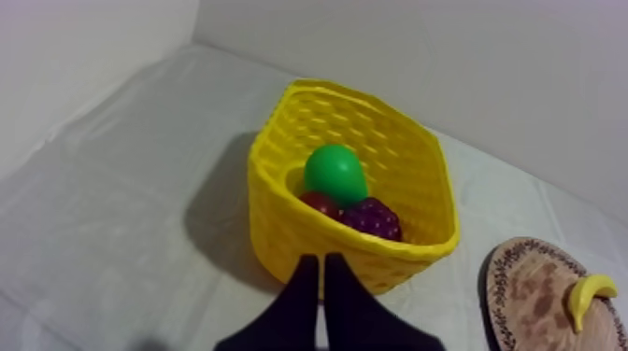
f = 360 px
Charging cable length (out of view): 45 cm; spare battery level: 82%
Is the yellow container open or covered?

The yellow container is open at the top, with no lid on it.

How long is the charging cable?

The charging cable is 45 cm long.

What's the z-distance of the basket at (x=308, y=224) from the camera? Use a full sentence.

The distance from the camera to the basket at (x=308, y=224) is 26 centimeters.

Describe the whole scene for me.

A yellow woven-look basket sits on a pale surface with a green item, a dark red item and a bumpy purple item inside it. To the right, a yellow banana rests on a round brown board with a patterned rim. The dark fingers of a gripper show at the bottom edge, and a plain light wall is behind.

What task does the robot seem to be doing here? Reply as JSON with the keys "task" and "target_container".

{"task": "moving toy fruit into or out of a container", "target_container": "yellow basket"}

